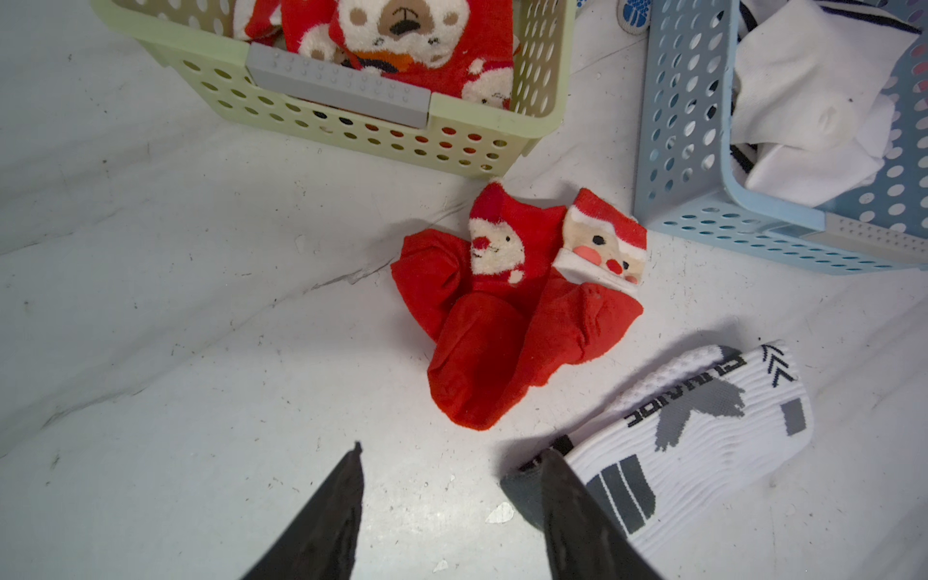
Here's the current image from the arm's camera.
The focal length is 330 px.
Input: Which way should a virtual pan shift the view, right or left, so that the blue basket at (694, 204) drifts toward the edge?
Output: left
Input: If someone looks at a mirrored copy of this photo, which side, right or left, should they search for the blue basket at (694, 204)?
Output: left
